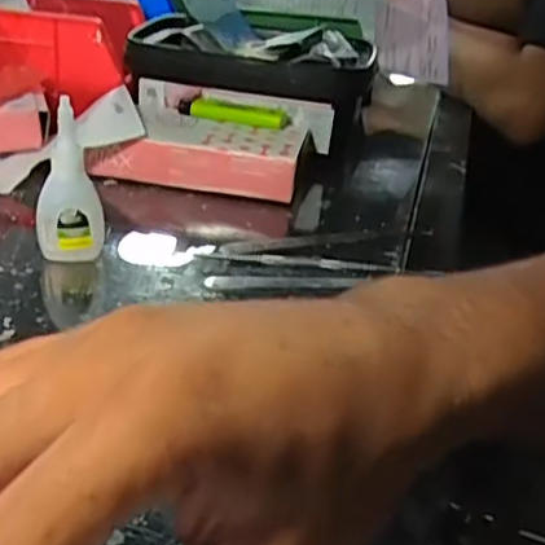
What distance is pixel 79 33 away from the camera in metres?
0.572

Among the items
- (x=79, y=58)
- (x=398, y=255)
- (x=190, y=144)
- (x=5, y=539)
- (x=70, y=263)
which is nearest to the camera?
(x=5, y=539)

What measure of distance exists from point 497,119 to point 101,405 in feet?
2.405

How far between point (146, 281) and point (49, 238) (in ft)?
0.191

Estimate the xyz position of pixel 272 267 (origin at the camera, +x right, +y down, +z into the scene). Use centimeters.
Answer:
(0.0, -0.3, 42.8)

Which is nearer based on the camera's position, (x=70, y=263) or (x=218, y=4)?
(x=70, y=263)

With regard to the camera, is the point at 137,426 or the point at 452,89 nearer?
the point at 137,426

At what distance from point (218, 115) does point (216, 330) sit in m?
0.420

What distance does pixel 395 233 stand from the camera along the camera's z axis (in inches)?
19.20

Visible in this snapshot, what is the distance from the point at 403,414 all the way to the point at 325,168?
428 millimetres

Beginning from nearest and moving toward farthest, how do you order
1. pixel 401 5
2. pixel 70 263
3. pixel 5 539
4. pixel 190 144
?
pixel 5 539 → pixel 70 263 → pixel 190 144 → pixel 401 5

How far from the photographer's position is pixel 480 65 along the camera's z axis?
777 mm

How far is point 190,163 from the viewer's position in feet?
1.675

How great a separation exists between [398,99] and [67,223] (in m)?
0.488

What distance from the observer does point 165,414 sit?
0.451 ft

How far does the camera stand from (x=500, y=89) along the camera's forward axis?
770 millimetres

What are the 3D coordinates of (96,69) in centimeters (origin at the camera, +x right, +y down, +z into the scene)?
(-13.6, -15.5, 58.4)

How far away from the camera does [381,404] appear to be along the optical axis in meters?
0.171

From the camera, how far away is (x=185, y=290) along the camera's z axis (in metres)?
0.399

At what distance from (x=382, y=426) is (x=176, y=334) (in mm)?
52

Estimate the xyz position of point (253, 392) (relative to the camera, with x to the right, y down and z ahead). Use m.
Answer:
(-0.004, 0.024, 0.150)

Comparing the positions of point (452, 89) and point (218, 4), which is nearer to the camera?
point (218, 4)

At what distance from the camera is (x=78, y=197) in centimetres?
39.9
